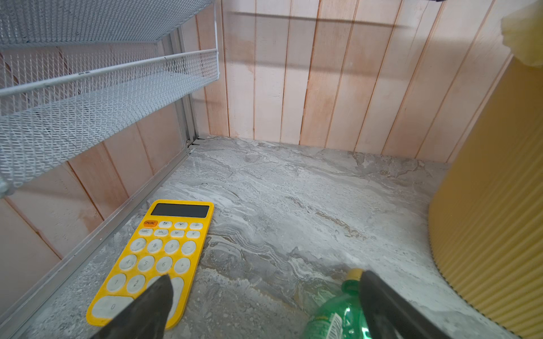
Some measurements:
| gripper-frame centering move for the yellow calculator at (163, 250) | 11.5 centimeters to the left and 8.0 centimeters down |
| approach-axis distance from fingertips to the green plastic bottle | 2.1 centimeters |
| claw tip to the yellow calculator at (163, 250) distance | 17.1 centimeters |
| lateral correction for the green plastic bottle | Right |
